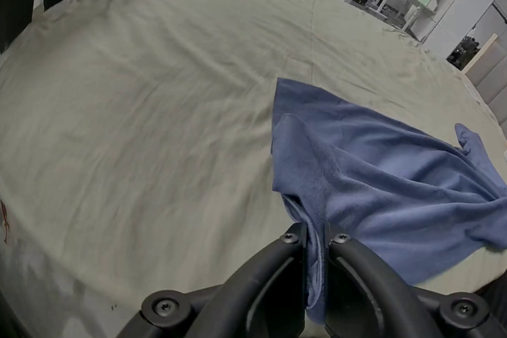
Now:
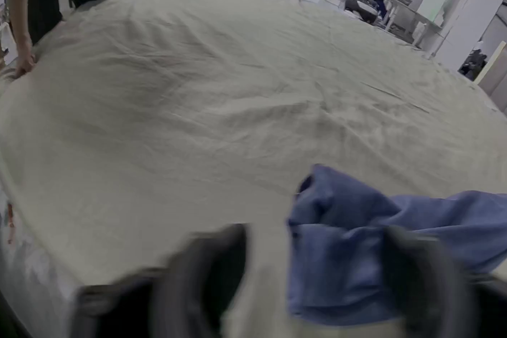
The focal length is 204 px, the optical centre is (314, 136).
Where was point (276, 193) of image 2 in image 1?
[239, 198]
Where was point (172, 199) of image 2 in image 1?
[150, 204]
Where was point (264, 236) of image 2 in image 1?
[229, 237]
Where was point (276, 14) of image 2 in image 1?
[257, 0]
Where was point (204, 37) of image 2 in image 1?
[181, 31]
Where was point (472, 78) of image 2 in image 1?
[460, 67]
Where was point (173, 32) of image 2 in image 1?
[150, 26]
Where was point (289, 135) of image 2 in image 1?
[255, 139]
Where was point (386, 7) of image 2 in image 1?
out of view
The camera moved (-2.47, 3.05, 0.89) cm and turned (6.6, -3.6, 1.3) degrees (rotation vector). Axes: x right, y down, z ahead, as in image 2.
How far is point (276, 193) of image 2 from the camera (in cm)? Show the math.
Match in image 1: (239, 198)
Lens distortion: too large to triangulate
Estimated depth: about 16.0 cm
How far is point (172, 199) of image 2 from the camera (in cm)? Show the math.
Match in image 1: (150, 204)
Lens distortion: too large to triangulate
Estimated depth: about 12.4 cm
